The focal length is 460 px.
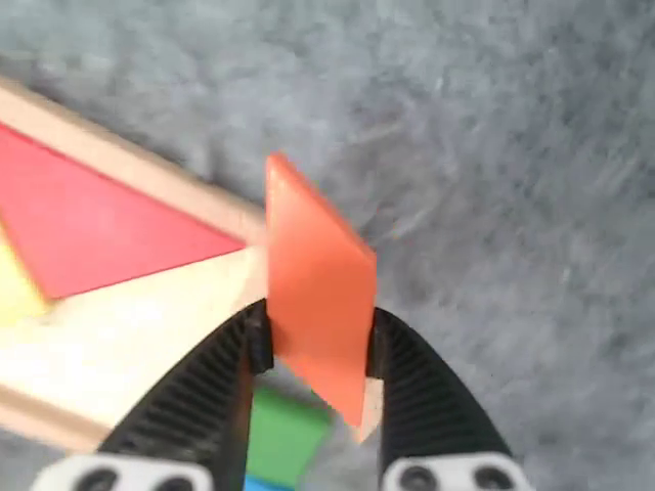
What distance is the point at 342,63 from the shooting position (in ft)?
0.45

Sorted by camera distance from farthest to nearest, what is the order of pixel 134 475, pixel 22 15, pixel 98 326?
pixel 98 326 > pixel 22 15 > pixel 134 475

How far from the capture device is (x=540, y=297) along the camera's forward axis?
163 mm

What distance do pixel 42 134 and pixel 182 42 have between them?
1.93 inches

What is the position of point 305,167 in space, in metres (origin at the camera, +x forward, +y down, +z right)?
(0.149, -0.023, -0.005)

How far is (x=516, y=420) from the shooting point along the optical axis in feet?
0.60

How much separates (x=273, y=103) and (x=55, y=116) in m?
0.06

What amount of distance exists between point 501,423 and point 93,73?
0.19 meters

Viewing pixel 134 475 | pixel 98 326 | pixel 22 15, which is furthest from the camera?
pixel 98 326

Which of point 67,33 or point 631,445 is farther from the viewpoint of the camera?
point 631,445

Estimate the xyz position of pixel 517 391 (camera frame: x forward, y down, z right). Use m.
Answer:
(0.178, 0.058, 0.074)

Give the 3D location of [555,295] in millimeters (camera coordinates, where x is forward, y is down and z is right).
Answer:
(163, 19, 81)

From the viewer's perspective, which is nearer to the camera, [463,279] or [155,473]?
[155,473]

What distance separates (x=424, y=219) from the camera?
0.15 metres

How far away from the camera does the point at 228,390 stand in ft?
0.30

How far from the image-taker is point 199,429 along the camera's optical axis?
3.27 inches

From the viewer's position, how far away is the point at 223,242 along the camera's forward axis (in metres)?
0.15

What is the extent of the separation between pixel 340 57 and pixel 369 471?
160 mm

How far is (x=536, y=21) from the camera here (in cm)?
13.3

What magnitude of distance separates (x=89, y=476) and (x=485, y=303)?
133 mm

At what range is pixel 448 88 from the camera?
5.48 inches

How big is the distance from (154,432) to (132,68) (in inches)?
4.16

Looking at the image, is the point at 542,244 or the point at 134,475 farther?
the point at 542,244
